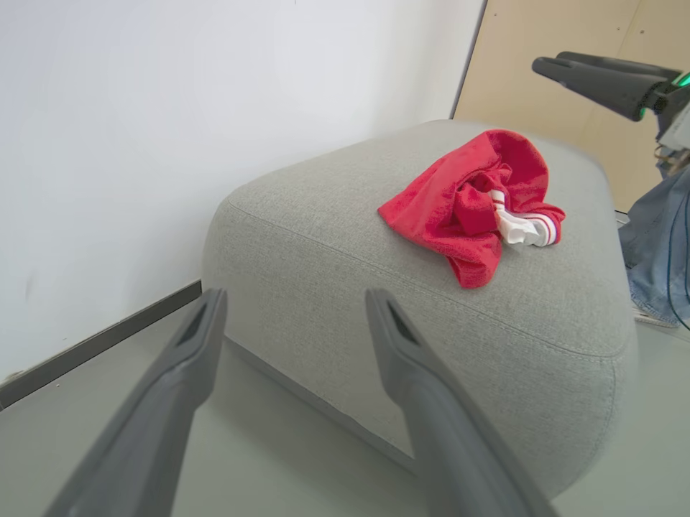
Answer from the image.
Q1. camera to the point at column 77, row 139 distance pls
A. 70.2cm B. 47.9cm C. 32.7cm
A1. B

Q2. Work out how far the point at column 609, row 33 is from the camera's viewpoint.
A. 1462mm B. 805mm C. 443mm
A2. A

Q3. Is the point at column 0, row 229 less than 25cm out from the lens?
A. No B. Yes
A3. A

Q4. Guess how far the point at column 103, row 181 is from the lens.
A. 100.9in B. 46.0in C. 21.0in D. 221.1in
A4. C

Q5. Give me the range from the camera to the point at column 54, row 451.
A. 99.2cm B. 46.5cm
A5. B

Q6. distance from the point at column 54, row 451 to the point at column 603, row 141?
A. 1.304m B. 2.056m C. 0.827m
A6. B

